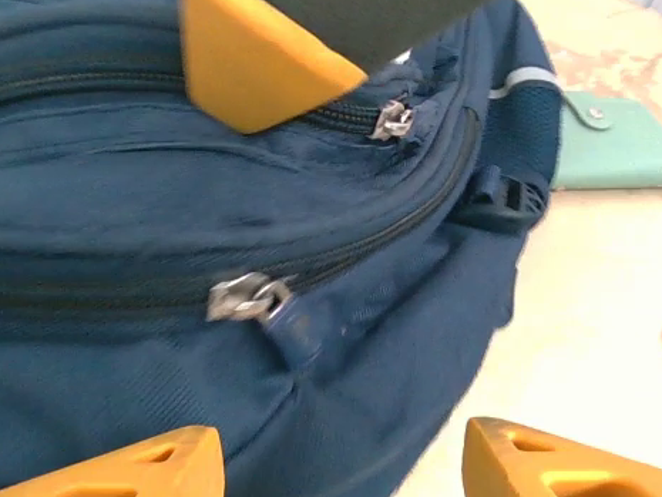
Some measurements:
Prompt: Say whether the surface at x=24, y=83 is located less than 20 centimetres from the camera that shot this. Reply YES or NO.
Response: YES.

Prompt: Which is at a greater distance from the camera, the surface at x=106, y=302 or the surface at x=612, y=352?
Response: It would be the surface at x=612, y=352.

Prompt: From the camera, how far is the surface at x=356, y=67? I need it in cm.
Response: About 9.6 centimetres.

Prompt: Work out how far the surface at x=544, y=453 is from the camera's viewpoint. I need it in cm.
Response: Its depth is about 7.6 centimetres.

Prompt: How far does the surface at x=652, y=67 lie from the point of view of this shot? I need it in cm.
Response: 44.8 centimetres or so.

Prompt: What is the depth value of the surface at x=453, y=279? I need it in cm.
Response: Estimated at 19.4 centimetres.

